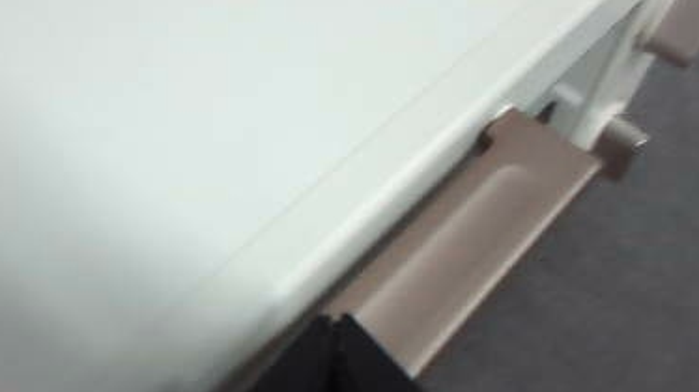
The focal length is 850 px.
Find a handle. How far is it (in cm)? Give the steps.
Location: (458, 256)
Opposite edges: (428, 207), (505, 275)
Size in the image = √((505 - 428)² + (275 - 207)²) = 103 px
Physical size ≈ 2.3 cm
Depth = focal length × physical size / size in the image = 850 × 2.3 / 103 = 19.0 cm
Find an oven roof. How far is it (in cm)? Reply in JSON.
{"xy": [187, 4], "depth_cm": 21.1}
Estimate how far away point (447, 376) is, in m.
0.372
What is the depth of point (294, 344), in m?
0.118
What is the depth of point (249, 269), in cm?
16.8
